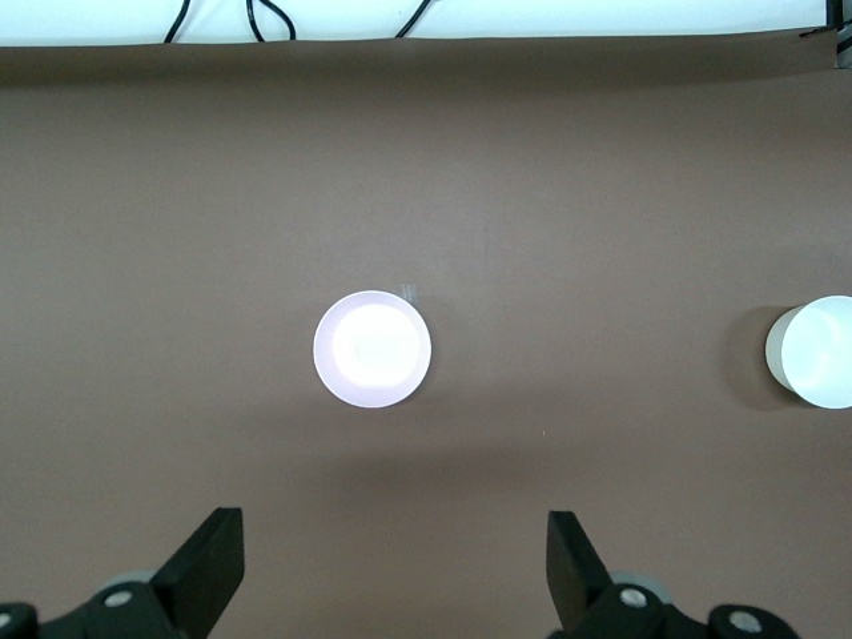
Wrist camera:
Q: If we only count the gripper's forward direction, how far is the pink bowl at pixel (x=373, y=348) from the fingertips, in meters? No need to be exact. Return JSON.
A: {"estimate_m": 0.41}
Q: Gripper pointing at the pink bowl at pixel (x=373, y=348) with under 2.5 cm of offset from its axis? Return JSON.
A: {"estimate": false}
